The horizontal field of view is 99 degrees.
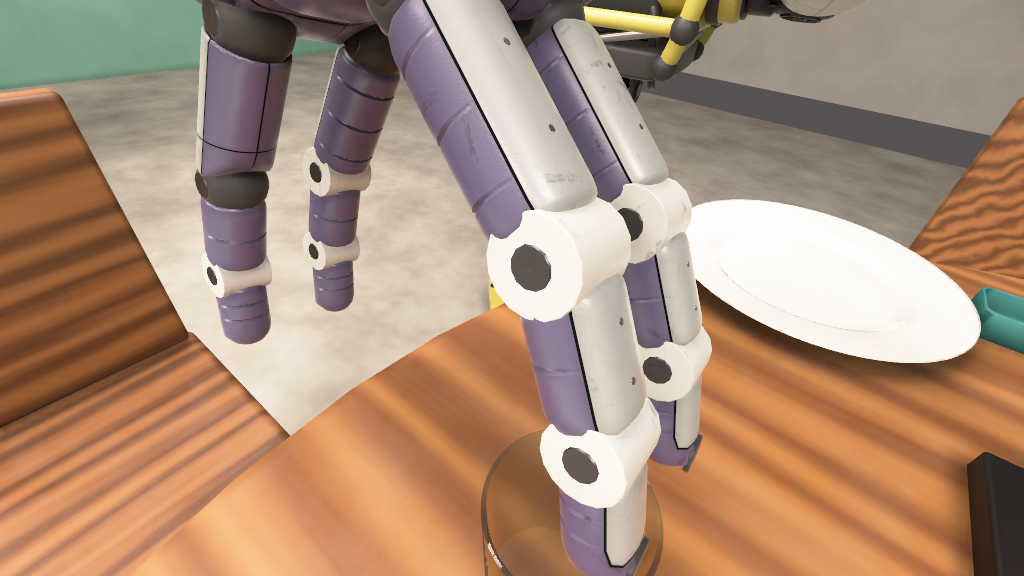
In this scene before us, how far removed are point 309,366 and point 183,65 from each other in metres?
3.903

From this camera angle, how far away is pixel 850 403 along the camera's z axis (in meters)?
0.333

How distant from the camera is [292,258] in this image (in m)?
1.684

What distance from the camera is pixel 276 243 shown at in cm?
175.7

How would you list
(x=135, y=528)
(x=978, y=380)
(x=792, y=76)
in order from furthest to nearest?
(x=792, y=76), (x=135, y=528), (x=978, y=380)

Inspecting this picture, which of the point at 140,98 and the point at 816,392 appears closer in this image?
the point at 816,392

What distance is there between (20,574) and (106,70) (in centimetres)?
437.2

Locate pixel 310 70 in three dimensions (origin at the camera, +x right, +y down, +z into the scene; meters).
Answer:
(-1.829, -1.974, 3.967)

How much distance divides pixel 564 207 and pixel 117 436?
0.740 metres

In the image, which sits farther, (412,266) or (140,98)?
(140,98)

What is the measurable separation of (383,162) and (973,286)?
7.988 ft

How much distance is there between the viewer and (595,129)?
5.75 inches

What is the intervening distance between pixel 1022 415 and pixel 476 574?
1.399ft

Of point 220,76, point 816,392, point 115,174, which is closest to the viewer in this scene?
point 220,76

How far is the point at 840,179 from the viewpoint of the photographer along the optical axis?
8.924ft

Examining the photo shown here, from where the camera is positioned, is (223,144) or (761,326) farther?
(761,326)

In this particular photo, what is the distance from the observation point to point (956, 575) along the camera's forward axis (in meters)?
0.241

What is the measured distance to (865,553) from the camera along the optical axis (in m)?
0.247

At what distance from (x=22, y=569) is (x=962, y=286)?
1.035m

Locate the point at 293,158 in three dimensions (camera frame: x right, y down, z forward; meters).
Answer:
(-1.209, -0.717, 2.419)

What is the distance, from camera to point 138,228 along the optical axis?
1775 millimetres

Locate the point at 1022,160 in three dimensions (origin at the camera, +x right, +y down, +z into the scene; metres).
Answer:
(1.004, -0.251, 0.859)

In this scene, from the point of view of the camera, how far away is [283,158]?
7.907 feet
